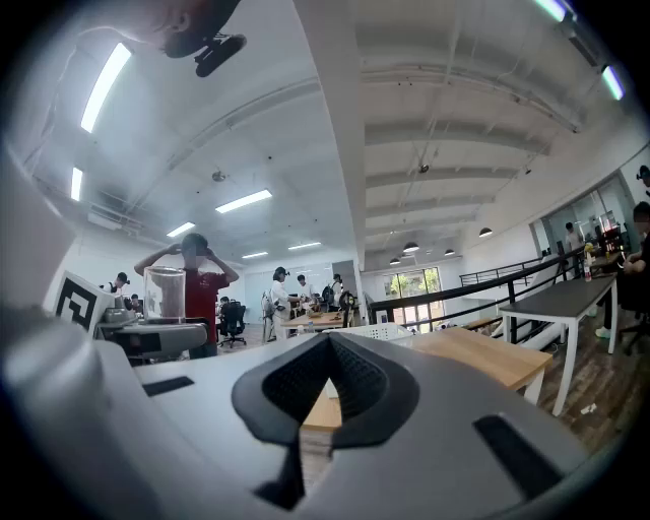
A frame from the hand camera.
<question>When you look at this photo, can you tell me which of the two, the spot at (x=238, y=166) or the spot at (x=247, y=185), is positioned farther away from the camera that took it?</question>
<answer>The spot at (x=247, y=185).</answer>
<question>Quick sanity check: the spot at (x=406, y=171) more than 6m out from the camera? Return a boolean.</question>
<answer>False</answer>
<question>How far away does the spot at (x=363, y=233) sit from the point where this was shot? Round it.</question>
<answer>2.8m.</answer>
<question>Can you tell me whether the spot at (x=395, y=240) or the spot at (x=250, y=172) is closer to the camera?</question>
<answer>The spot at (x=250, y=172).</answer>
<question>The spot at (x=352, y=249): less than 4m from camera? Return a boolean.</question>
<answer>False</answer>
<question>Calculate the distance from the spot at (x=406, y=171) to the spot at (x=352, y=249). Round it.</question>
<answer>3.5m.</answer>
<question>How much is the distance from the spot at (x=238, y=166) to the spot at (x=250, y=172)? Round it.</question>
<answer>0.3m.</answer>
